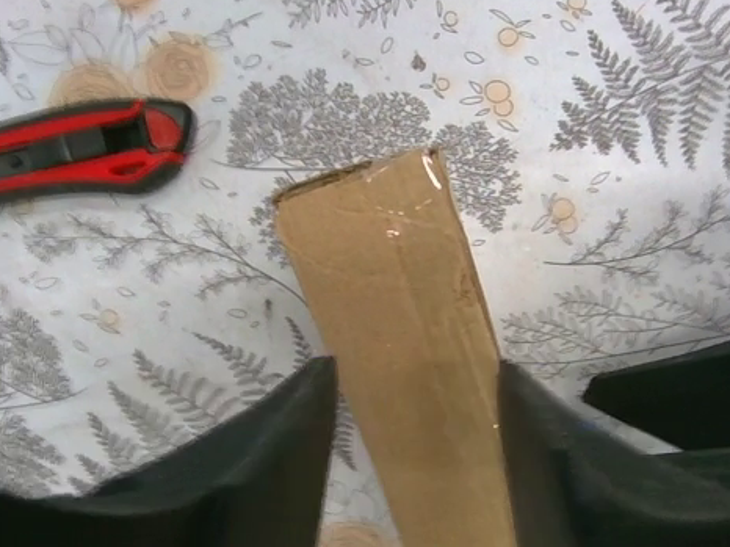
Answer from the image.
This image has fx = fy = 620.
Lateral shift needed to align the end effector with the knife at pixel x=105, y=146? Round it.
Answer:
Left: 13 centimeters.
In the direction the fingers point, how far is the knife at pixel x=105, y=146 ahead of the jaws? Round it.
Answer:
13 centimeters.
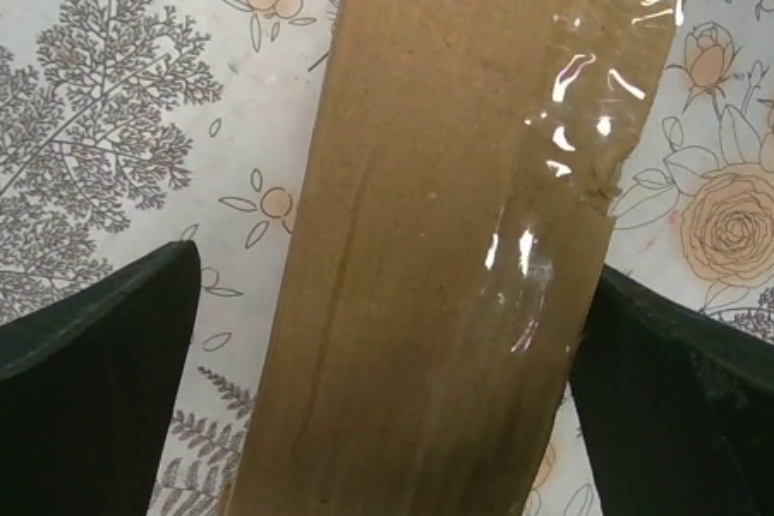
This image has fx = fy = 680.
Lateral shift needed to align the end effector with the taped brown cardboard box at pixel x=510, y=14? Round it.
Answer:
Right: 2 centimeters.
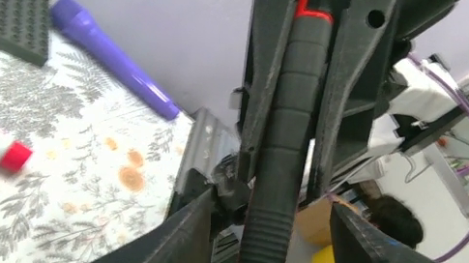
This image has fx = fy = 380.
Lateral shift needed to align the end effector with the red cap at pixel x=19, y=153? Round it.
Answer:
Left: 24 centimeters.
